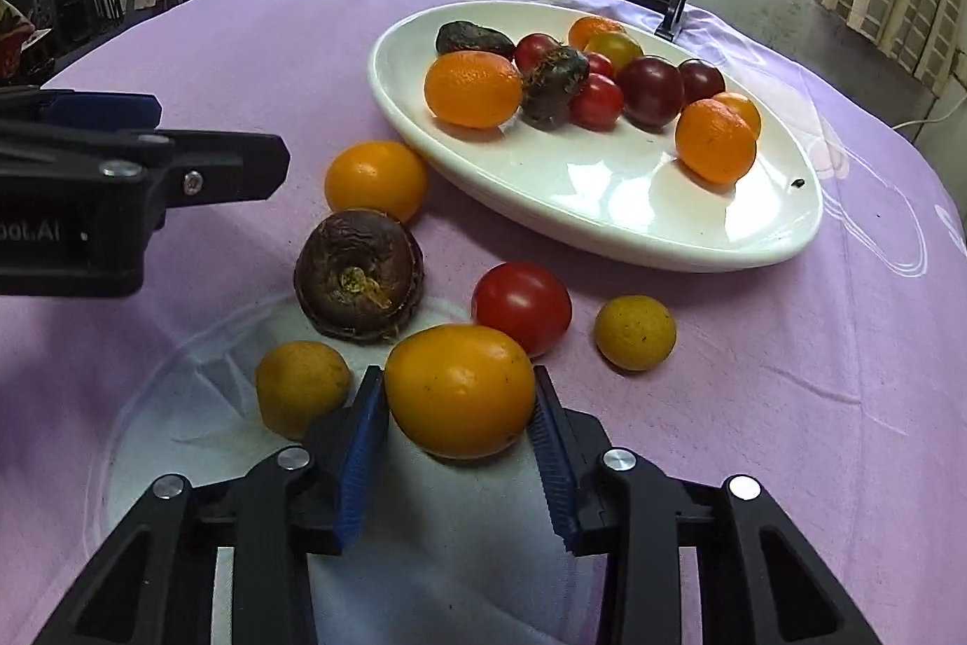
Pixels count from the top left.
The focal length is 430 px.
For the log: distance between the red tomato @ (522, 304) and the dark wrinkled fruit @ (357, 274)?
5.0 cm
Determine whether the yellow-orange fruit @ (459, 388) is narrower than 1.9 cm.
No
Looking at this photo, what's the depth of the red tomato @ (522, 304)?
12.3 cm
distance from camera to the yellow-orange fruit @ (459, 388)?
9.6 cm
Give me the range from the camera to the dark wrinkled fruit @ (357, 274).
12.9 cm
